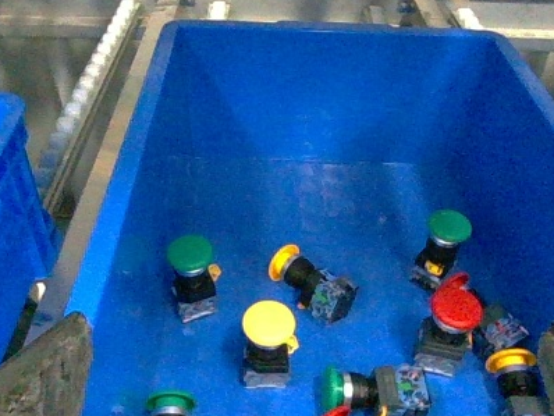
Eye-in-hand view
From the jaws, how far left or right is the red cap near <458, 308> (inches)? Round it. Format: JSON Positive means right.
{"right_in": 6}

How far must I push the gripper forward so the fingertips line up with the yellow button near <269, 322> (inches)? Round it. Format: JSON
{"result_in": 10}

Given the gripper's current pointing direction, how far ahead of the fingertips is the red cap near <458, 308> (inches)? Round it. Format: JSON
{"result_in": 10}

